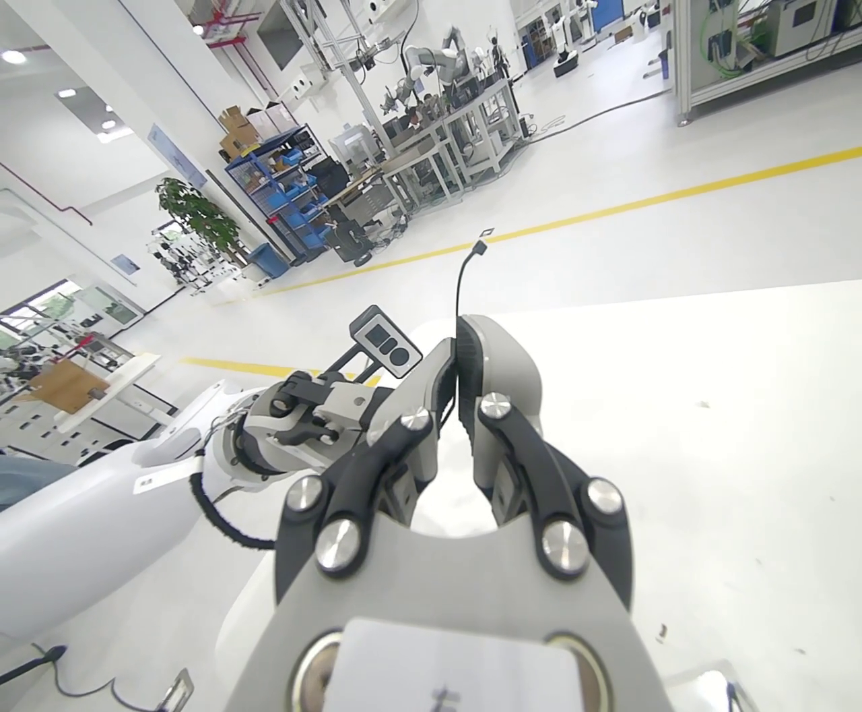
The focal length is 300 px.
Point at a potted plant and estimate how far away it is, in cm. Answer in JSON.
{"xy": [199, 216], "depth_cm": 443.4}
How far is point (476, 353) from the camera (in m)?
0.107
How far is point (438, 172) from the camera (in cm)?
367.1
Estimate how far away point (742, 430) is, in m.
0.294
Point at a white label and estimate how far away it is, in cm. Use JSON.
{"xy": [387, 666], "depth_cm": 4.4}
